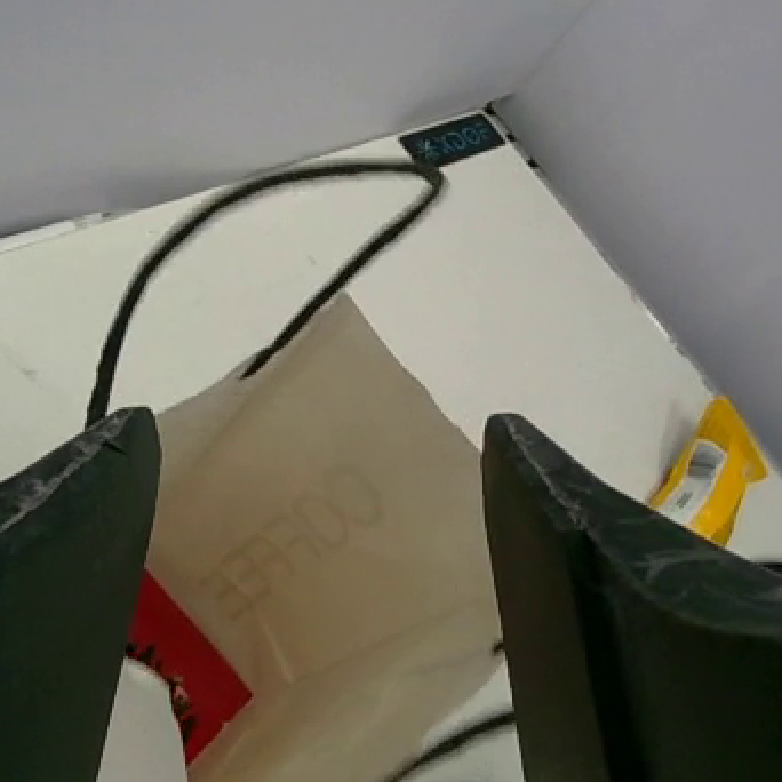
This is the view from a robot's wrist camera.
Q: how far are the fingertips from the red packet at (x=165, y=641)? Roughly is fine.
I estimate 11 in.
